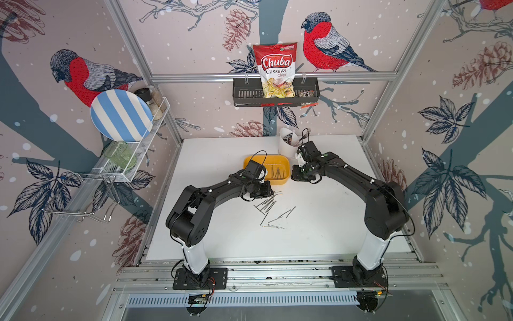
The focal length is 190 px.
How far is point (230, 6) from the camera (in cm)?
76.3
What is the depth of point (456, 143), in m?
0.691
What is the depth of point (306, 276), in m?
0.765
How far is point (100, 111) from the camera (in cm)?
69.1
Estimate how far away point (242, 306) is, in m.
0.697
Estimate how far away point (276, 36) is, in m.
0.848
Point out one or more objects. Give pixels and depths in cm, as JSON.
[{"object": "steel nail long diagonal", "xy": [279, 216], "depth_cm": 91.2}, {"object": "blue white striped plate", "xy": [121, 115], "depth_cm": 74.0}, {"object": "green glass bowl", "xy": [117, 151], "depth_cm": 70.1}, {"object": "red Chuba chips bag", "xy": [276, 62], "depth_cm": 81.4}, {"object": "dark lid spice jar", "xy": [149, 94], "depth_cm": 80.1}, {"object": "metal fork in cup", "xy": [306, 134], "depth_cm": 107.7}]
